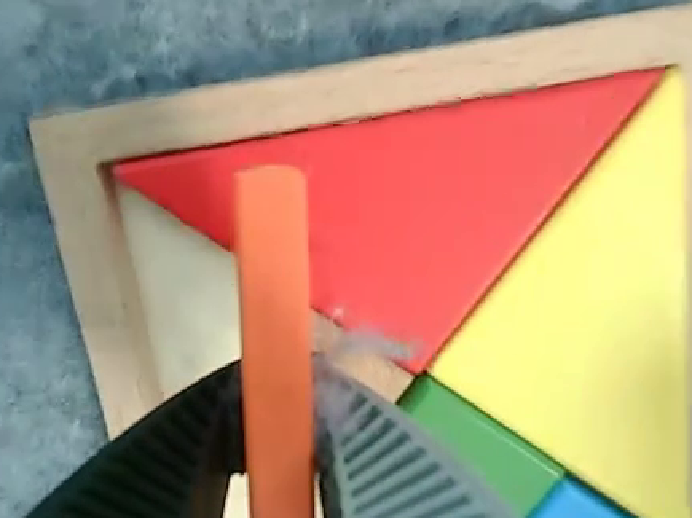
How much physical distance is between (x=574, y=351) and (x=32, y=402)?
4.27 inches

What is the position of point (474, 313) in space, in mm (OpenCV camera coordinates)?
(24, 10, 137)

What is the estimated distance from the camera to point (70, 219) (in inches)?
5.02

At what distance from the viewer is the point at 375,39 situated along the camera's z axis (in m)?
0.13

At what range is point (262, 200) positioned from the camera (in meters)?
0.09

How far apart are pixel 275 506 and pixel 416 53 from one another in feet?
0.26

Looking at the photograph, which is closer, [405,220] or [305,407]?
[305,407]

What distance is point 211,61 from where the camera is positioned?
5.19 inches

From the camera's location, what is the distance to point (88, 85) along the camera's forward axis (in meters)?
0.13

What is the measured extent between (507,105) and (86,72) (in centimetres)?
7.6

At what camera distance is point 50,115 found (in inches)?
4.86

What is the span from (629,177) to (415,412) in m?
0.06

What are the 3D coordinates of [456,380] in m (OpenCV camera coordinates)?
(0.021, 0.023, 0.139)

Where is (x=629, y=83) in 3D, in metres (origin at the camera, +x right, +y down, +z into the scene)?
(0.048, -0.030, 0.130)

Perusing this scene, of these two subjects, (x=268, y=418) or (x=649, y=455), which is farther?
(x=649, y=455)

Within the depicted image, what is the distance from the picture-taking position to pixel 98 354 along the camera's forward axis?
135 mm

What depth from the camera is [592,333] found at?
0.14 m

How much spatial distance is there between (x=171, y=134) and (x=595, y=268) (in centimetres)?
8.1

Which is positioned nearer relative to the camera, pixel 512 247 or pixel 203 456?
pixel 203 456

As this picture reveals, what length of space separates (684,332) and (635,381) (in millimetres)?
13

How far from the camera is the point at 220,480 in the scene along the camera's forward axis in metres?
0.11
